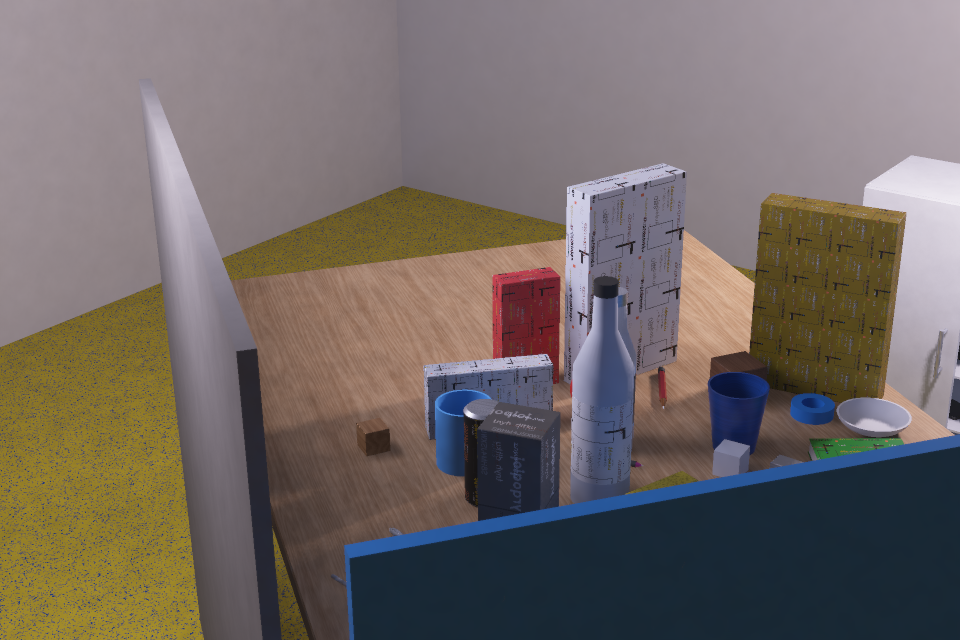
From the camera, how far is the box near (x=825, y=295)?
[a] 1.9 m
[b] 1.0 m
a

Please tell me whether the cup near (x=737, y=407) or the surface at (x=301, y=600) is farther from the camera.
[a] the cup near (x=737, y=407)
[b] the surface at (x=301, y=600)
a

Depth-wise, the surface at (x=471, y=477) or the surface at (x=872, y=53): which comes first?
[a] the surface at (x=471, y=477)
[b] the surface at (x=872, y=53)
a

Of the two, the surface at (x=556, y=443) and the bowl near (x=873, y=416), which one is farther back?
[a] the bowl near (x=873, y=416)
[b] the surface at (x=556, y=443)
a

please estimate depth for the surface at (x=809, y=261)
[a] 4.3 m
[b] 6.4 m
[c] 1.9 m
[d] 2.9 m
c

